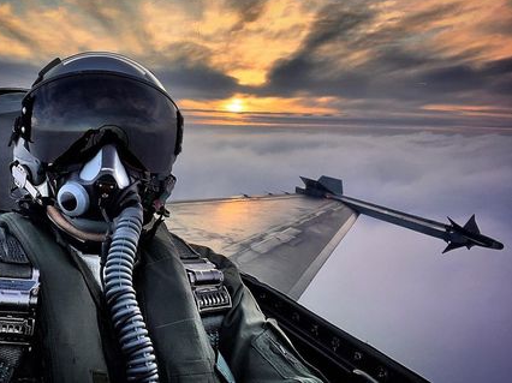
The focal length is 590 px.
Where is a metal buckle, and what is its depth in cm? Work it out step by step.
Pixel: (10, 309)
Edge pixels: (3, 342), (16, 279)
Size in the image = sqrt((16 - 3)**2 + (342 - 279)**2) = 64 px
Actual size ~ 8.7 cm
Distance = focal length * actual size / size in the image = 590 * 8.7 / 64 = 80.2 cm
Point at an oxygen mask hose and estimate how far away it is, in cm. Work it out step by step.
Pixel: (128, 297)
Edge pixels: (120, 213), (137, 381)
Size in the image = sqrt((137 - 120)**2 + (381 - 213)**2) = 169 px
Actual size ~ 24.0 cm
Distance = focal length * actual size / size in the image = 590 * 24.0 / 169 = 83.8 cm
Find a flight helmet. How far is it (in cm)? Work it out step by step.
Pixel: (96, 126)
Edge pixels: (12, 136), (182, 119)
Size in the image = sqrt((182 - 12)**2 + (136 - 119)**2) = 171 px
Actual size ~ 28.2 cm
Distance = focal length * actual size / size in the image = 590 * 28.2 / 171 = 97.3 cm
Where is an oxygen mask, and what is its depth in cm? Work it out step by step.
Pixel: (94, 185)
Edge pixels: (64, 213), (120, 161)
Size in the image = sqrt((120 - 64)**2 + (213 - 161)**2) = 76 px
Actual size ~ 11.9 cm
Distance = focal length * actual size / size in the image = 590 * 11.9 / 76 = 92.4 cm
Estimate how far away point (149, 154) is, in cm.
101.8
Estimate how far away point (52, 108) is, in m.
0.97
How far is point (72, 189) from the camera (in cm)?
89.9
